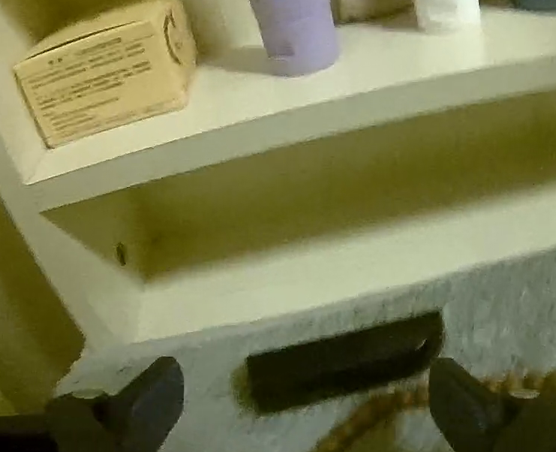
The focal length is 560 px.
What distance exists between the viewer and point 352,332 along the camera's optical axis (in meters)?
0.202

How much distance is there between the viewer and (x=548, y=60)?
17.5 centimetres

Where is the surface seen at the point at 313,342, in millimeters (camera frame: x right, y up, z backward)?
(13, -42, -202)

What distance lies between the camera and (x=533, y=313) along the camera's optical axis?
20.1 centimetres

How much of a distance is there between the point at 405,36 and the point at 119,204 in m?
0.160

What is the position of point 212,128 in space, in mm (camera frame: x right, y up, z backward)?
(-22, 33, -186)

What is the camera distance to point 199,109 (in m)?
0.203

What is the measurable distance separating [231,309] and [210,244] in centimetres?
5.6

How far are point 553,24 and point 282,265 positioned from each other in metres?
0.168

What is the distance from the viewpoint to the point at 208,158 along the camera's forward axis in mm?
190

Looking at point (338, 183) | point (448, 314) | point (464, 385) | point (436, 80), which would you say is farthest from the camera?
point (338, 183)

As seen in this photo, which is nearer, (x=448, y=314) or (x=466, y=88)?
(x=466, y=88)

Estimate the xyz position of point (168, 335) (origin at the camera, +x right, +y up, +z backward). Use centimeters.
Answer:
(-5.2, -5.1, -25.5)

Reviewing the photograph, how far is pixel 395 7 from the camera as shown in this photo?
23.6 centimetres

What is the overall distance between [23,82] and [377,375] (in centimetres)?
17.3

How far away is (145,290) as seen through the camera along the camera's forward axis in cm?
28.6

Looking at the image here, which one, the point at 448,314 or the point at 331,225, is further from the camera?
the point at 331,225

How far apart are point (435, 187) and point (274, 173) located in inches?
3.46

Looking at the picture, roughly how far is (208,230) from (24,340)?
6.69 inches

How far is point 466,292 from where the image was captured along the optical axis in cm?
22.0

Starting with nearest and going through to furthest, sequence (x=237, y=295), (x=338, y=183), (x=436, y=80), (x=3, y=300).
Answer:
1. (x=436, y=80)
2. (x=237, y=295)
3. (x=338, y=183)
4. (x=3, y=300)

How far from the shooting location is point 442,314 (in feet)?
0.656

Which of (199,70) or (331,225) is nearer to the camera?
(199,70)
